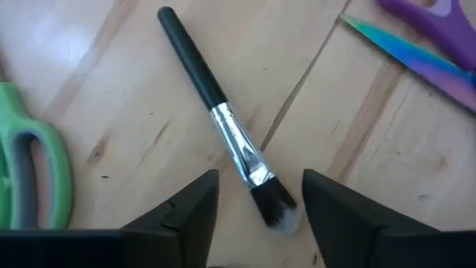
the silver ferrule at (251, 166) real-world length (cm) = 5
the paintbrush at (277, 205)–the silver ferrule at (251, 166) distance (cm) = 2
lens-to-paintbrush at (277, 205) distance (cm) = 12
